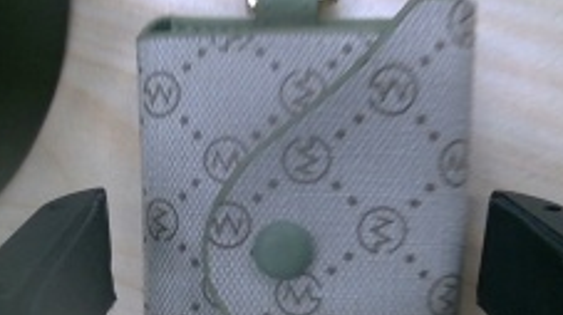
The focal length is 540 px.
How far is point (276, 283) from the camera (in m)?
0.096
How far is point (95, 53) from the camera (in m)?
0.123
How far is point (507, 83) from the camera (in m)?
0.110
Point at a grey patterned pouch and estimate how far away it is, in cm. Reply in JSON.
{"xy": [303, 120], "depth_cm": 9.1}
